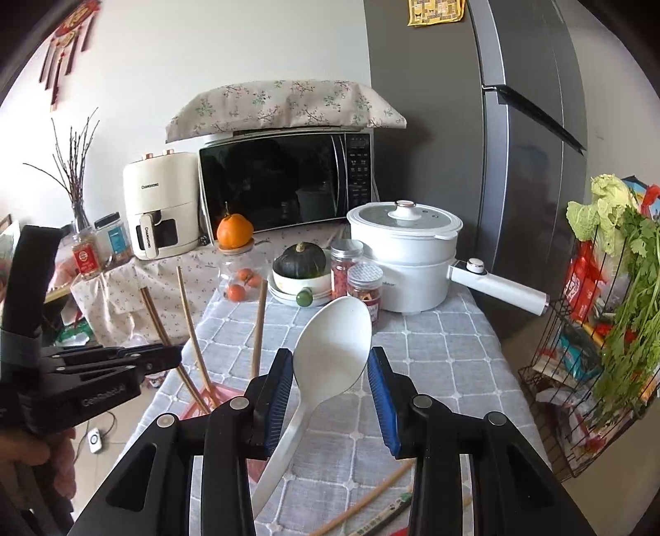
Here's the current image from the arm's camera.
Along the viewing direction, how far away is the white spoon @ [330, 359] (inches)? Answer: 5.0 inches.
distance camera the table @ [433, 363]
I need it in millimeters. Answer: 384 millimeters from the camera.
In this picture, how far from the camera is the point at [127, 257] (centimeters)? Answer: Its depth is about 58.2 centimeters.
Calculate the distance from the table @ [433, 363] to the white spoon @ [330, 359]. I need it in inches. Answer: ~12.6 inches
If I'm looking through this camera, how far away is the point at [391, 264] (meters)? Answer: About 0.439 meters from the camera.
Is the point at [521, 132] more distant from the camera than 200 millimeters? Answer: Yes.
